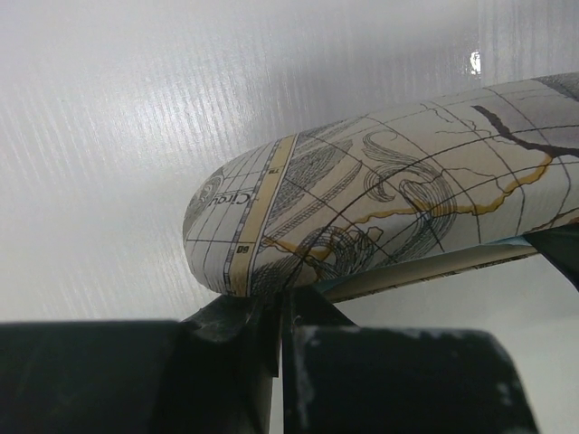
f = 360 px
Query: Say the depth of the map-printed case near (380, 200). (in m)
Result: Its depth is about 0.089 m.
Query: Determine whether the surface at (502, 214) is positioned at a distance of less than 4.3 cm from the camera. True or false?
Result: False.
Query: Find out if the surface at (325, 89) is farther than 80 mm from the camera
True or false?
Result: True.
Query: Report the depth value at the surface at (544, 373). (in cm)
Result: I'd estimate 18.0 cm.
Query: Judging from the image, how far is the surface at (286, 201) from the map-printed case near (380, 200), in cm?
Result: It comes to 2.6 cm.
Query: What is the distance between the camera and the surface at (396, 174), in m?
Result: About 0.092 m from the camera.
